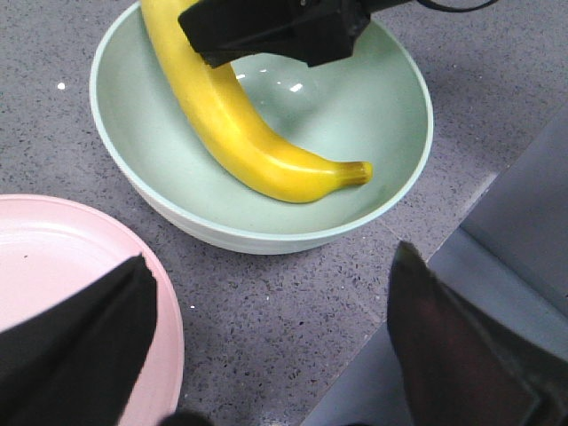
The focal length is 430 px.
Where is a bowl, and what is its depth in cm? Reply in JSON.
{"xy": [361, 106], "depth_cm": 31.4}
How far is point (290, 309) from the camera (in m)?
0.29
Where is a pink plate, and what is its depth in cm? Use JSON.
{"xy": [59, 244], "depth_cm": 27.0}
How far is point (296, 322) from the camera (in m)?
0.28
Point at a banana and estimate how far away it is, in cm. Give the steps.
Location: (285, 172)
Opposite edges: (144, 22), (327, 194)
Apparent size = √((327 - 144)² + (194 - 22)²) = 251 px
True size ≈ 15.6 cm
Depth = focal length × true size / apparent size = 430 × 15.6 / 251 = 26.7 cm
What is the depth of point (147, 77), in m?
0.29
